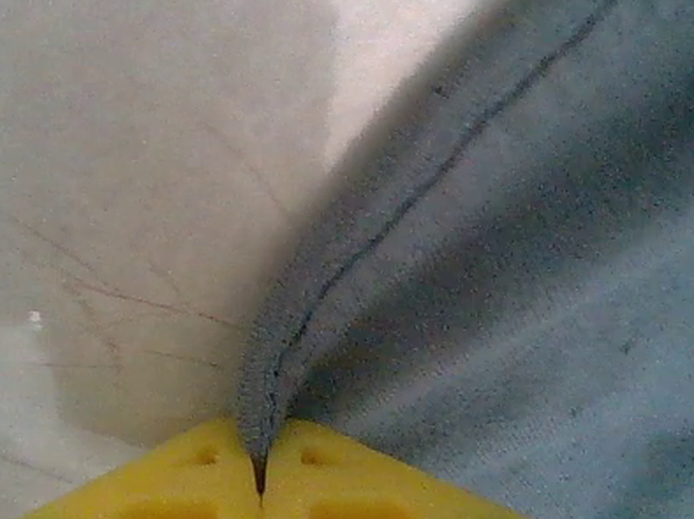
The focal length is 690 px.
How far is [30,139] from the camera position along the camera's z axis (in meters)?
0.064

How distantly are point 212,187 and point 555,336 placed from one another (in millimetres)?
53

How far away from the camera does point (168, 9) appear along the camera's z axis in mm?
62

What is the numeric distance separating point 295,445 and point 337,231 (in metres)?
0.026

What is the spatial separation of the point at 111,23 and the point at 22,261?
28 mm

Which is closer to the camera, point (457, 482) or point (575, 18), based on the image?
point (575, 18)

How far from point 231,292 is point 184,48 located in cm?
3.0

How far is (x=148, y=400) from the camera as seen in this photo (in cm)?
8.7

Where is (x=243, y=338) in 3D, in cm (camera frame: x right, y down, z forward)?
(-1.3, 1.0, 8.6)

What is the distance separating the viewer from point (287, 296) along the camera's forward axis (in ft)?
0.268

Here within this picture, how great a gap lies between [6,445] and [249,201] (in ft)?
0.147

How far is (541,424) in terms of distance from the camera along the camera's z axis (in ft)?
0.358

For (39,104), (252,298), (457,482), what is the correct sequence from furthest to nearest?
(457,482) → (252,298) → (39,104)

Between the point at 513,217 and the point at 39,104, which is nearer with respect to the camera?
the point at 39,104

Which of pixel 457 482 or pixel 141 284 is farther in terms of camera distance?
pixel 457 482

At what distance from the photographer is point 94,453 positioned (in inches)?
3.50

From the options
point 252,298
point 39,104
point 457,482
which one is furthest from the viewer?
point 457,482

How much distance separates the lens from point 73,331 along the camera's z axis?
0.255 feet

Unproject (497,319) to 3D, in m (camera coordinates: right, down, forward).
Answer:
(0.019, 0.007, 0.092)

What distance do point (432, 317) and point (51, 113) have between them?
5.2 centimetres

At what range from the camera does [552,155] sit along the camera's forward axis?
0.083 metres

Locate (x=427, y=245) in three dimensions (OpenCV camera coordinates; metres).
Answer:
(0.009, -0.002, 0.084)

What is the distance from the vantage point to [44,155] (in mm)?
65
